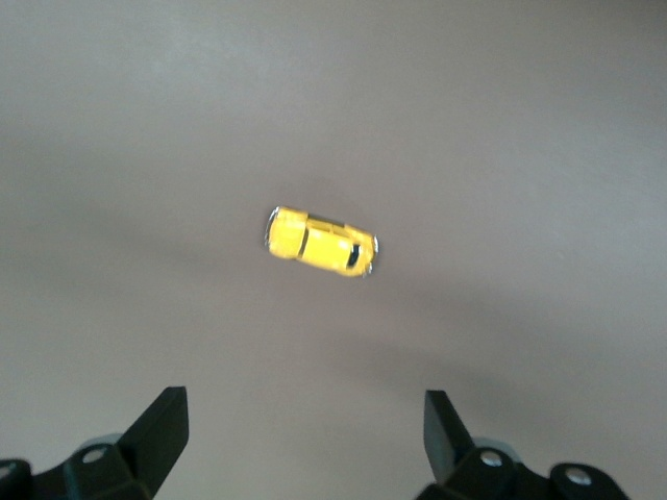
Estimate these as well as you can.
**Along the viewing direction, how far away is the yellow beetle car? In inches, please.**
From where the picture was taken, the yellow beetle car is about 15.1 inches away.

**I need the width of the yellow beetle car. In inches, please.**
For the yellow beetle car, the width is 1.9 inches.

